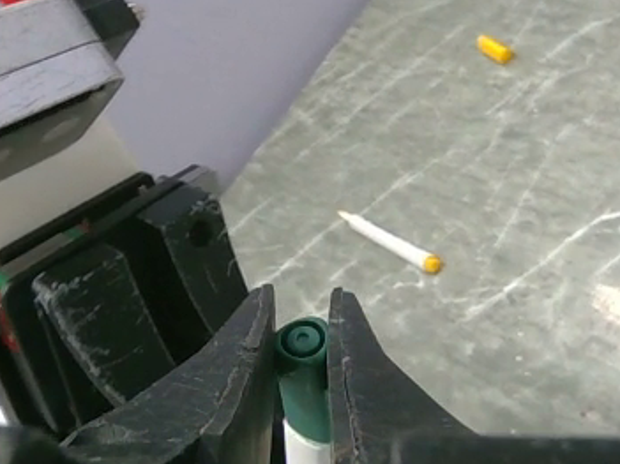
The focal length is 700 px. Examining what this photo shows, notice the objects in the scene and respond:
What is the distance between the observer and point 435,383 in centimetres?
44.4

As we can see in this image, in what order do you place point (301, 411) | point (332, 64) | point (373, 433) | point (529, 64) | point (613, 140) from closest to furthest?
point (373, 433) → point (301, 411) → point (613, 140) → point (529, 64) → point (332, 64)

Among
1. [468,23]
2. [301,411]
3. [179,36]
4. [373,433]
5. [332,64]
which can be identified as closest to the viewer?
[373,433]

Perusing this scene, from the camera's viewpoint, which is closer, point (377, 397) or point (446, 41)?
point (377, 397)

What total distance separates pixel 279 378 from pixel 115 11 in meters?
0.094

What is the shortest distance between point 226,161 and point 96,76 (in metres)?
0.560

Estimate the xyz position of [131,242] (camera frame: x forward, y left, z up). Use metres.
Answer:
(0.183, 0.047, -0.003)

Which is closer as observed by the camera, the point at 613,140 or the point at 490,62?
the point at 613,140

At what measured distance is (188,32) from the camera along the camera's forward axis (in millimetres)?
629

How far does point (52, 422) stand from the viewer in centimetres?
18.3

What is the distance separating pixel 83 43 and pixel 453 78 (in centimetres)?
44.8

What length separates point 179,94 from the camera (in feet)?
2.128

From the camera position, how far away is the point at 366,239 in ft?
1.764

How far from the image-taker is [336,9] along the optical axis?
69.6 cm

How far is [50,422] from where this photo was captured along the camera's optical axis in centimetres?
18.4

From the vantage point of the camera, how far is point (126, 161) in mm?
197

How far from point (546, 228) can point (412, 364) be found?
0.125 m

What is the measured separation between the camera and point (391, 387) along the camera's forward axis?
0.092 metres

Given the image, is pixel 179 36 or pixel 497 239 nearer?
pixel 497 239

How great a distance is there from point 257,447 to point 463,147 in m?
0.440

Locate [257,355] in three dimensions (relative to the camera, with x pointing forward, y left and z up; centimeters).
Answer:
(10.9, 0.8, -1.9)

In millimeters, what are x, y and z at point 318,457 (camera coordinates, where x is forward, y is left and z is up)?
(163, -2, -53)

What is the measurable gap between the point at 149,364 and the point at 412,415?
0.354 feet
